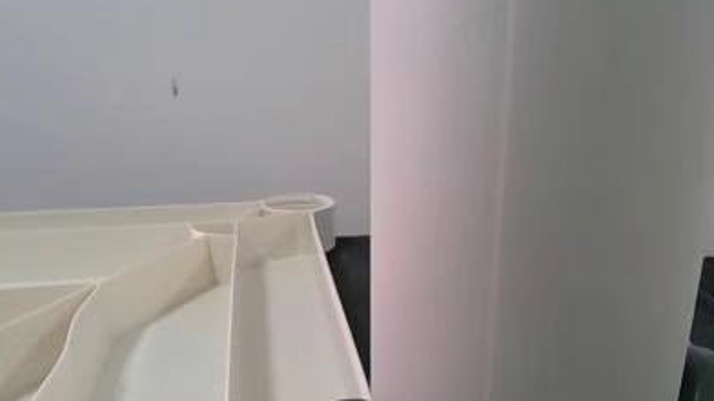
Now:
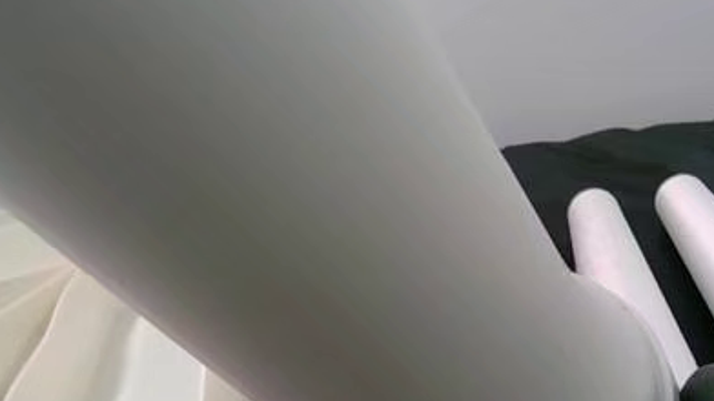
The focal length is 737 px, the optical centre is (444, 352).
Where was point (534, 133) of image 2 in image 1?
hidden
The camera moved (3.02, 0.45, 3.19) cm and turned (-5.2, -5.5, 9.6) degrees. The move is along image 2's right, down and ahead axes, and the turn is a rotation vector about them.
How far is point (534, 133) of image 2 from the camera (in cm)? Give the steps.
In image 1: hidden, so can't triangulate
Depth ≈ 53.1 cm
